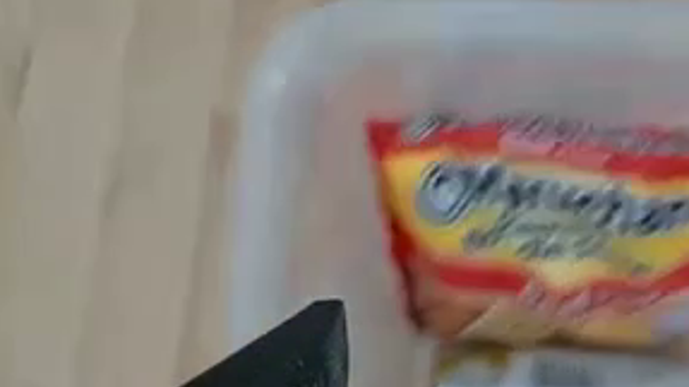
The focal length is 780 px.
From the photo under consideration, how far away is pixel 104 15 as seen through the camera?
0.375m

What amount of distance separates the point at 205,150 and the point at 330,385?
27.2cm

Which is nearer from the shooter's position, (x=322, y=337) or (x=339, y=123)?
(x=322, y=337)

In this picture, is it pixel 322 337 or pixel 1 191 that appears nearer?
pixel 322 337

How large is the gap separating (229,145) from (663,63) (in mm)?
192

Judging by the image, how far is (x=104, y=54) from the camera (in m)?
0.373

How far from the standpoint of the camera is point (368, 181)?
0.340 meters

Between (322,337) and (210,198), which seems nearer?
(322,337)

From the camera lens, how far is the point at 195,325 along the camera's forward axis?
0.351m

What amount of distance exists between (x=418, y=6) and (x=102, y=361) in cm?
20.7

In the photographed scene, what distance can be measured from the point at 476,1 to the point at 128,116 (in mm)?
163

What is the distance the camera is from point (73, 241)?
367 millimetres

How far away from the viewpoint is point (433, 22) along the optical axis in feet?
1.115

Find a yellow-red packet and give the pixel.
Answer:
[567,227]

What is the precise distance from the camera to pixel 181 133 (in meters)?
0.361

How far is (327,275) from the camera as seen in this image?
0.341 metres

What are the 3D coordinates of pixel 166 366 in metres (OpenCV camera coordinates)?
(-0.074, 0.075, 0.352)

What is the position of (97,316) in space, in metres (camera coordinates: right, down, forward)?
(-0.105, 0.053, 0.361)
